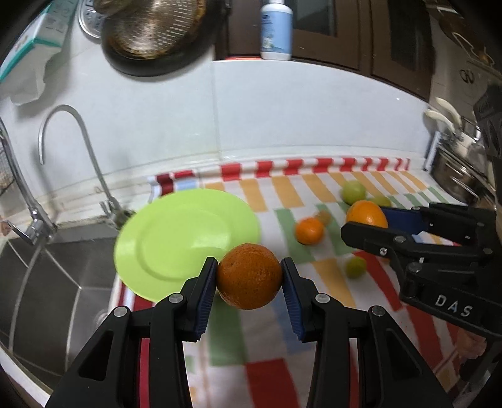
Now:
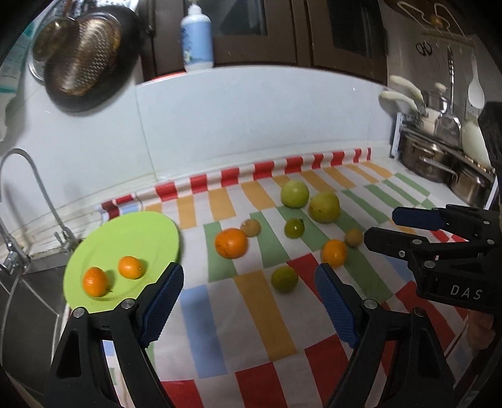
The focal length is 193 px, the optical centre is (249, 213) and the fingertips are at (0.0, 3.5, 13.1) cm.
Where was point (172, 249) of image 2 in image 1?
[249, 230]
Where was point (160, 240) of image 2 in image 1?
[231, 221]
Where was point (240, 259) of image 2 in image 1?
[315, 246]
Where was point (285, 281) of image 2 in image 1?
[357, 268]
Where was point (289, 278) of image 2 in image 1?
[360, 266]
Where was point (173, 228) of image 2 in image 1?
[248, 209]
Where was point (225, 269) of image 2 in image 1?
[303, 254]
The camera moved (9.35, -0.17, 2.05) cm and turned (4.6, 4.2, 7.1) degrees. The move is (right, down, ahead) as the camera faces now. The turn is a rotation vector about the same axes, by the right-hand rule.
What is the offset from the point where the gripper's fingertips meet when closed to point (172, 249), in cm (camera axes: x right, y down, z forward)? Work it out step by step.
Match in image 1: (249, 230)
Lens distortion: too large to triangulate
Depth by eye ≈ 24.4 cm
Right of the camera ≈ -10.3 cm
Down from the camera ≈ 4.8 cm
Offset = (right, down, depth) − fingertips = (-10.3, 4.8, 24.4) − (0.0, 3.5, 13.1) = (-10.3, 1.3, 11.3) cm
Between the fingers? no
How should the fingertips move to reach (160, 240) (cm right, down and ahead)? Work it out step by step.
Match in image 1: (231, 221)
Lens distortion: too large to triangulate
Depth by eye ≈ 26.9 cm
Right of the camera ≈ -13.5 cm
Down from the camera ≈ 4.1 cm
Offset = (right, down, depth) − fingertips = (-13.5, 4.1, 26.9) − (0.0, 3.5, 13.1) = (-13.5, 0.6, 13.8) cm
Between the fingers? no
